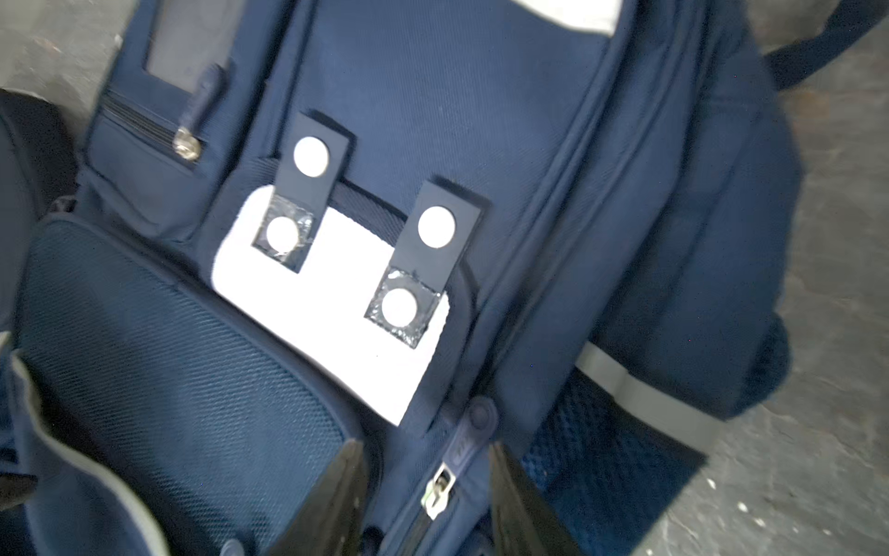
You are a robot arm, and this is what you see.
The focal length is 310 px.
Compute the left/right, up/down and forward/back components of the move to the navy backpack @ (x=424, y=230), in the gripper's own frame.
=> 0.004 m to the left / 0.049 m up / 0.054 m forward.
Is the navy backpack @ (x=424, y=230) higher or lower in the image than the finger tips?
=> Higher.
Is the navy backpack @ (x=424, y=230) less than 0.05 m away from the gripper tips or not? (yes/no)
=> No.
